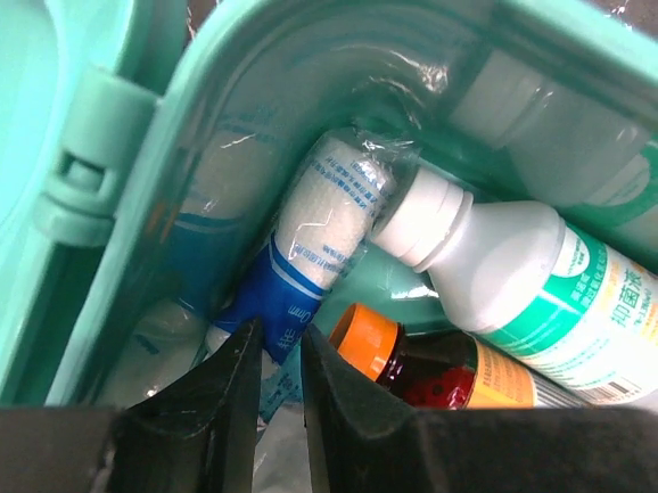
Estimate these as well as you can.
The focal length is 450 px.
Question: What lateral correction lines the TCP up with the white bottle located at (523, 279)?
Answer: right: 6.7 centimetres

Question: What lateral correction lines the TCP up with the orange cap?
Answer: right: 2.7 centimetres

